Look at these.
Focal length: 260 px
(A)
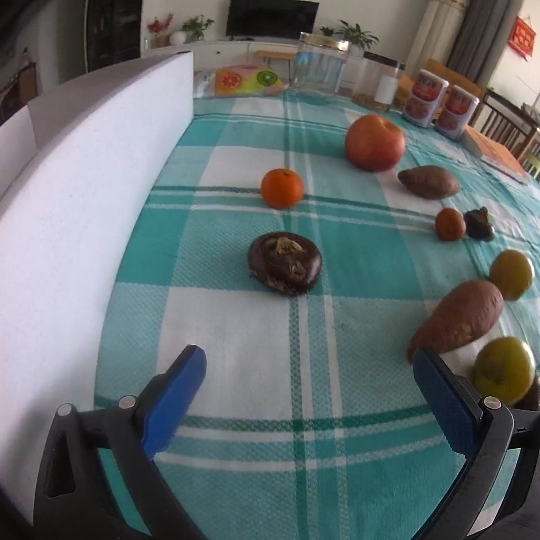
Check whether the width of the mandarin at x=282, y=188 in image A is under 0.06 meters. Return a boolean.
true
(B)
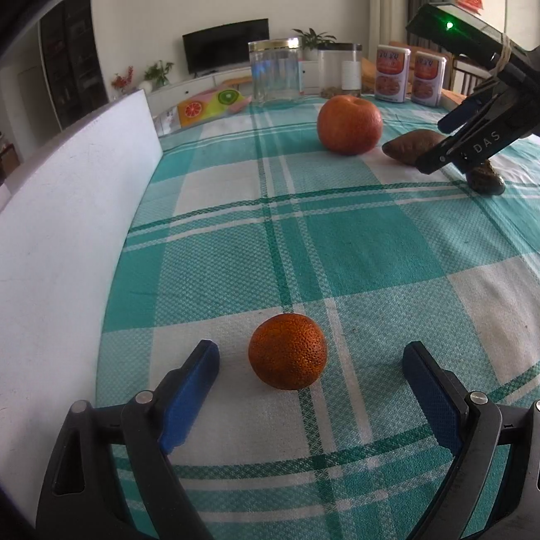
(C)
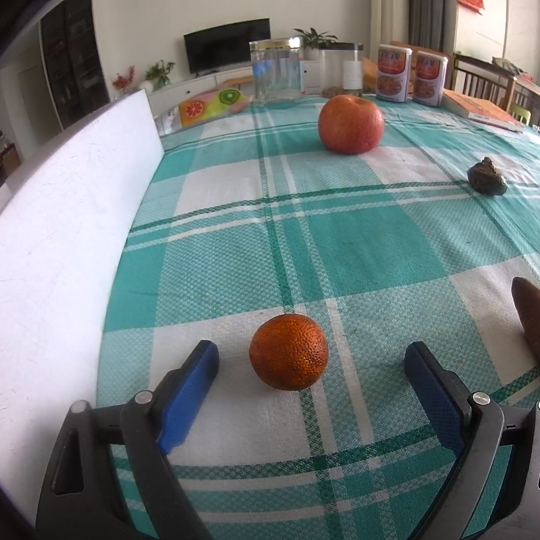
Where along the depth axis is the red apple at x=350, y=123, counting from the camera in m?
approx. 0.21 meters
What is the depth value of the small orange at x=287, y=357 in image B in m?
approx. 0.09 meters
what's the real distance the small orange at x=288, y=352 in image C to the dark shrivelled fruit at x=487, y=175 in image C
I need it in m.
approx. 0.23 meters
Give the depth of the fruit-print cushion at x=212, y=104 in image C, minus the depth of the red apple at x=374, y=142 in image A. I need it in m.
0.09 meters
